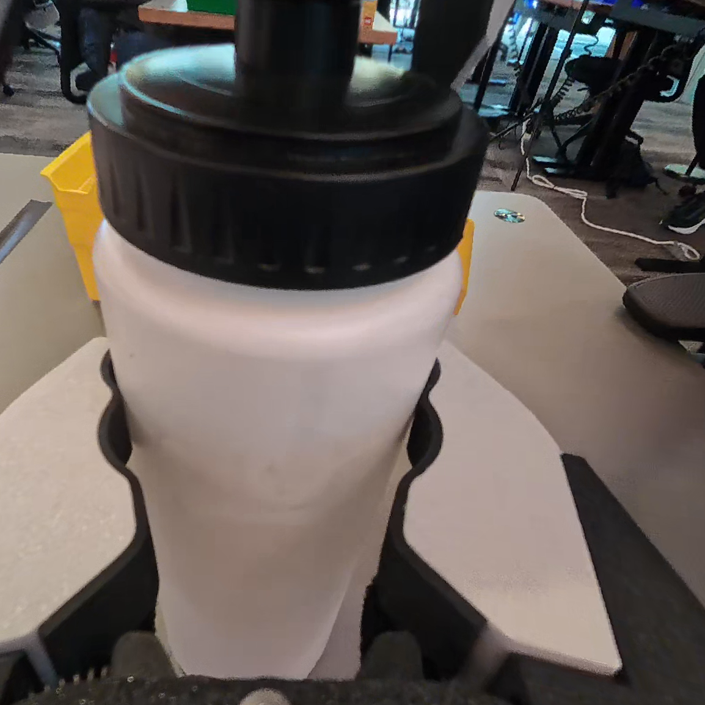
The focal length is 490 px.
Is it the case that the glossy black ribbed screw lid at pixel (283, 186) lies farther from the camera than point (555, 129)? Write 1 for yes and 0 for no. 0
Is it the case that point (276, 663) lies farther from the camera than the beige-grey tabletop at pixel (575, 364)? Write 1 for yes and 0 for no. 0
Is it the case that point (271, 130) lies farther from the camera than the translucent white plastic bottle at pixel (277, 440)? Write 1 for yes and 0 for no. 0
